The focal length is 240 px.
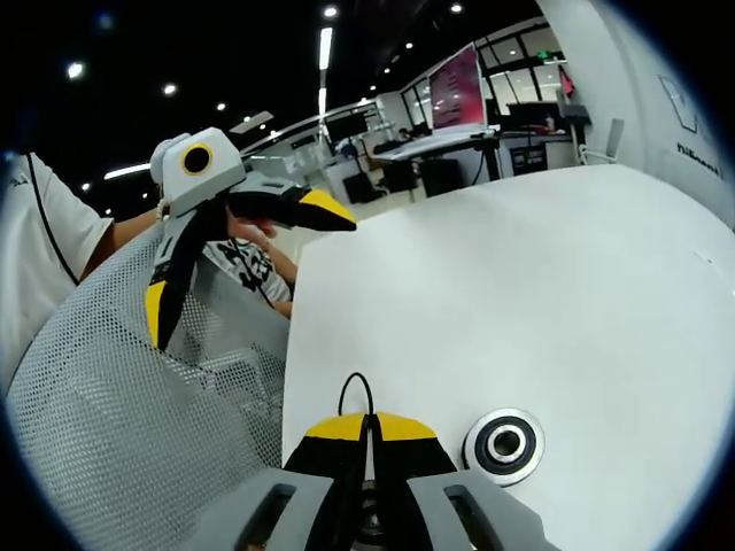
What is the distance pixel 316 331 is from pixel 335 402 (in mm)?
87

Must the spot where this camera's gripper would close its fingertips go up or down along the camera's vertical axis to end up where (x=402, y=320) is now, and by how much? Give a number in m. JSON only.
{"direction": "up", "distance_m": 0.036}

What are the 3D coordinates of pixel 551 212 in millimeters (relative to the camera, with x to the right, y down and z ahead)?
(257, -110, 264)

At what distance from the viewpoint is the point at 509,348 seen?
0.473ft

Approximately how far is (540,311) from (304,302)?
0.243 metres

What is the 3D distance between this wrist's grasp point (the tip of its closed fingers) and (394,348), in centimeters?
6.0

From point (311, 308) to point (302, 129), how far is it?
4.840 meters

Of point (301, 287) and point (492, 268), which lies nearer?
point (492, 268)

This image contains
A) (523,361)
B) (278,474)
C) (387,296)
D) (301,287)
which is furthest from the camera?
(301,287)

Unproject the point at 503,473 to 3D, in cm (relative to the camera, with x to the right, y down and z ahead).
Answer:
(6.0, 8.3, 7.4)

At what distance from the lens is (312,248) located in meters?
0.422

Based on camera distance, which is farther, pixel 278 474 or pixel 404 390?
pixel 404 390

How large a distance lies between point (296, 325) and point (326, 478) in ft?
0.685

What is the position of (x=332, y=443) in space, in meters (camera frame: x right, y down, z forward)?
(-0.013, 0.053, 0.071)

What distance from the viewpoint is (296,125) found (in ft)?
12.208

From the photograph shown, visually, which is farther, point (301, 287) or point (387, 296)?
point (301, 287)

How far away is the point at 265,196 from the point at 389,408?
18.5 cm

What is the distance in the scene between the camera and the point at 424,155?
1.553 ft

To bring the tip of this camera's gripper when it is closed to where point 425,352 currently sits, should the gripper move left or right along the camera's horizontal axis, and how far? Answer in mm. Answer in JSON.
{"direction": "right", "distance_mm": 35}

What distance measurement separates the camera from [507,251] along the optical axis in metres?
0.229

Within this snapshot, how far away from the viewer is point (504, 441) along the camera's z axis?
3.40 inches

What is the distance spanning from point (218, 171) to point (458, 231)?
0.929ft

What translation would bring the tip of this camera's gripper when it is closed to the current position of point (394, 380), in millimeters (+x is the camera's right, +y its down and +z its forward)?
(12, 0, 32)

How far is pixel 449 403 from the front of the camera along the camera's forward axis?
13.1 cm

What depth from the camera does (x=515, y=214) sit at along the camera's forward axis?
11.51 inches

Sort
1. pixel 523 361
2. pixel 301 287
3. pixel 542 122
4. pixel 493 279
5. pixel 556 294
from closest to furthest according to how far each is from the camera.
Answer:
pixel 523 361 → pixel 556 294 → pixel 493 279 → pixel 301 287 → pixel 542 122

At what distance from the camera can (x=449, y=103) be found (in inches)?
19.45
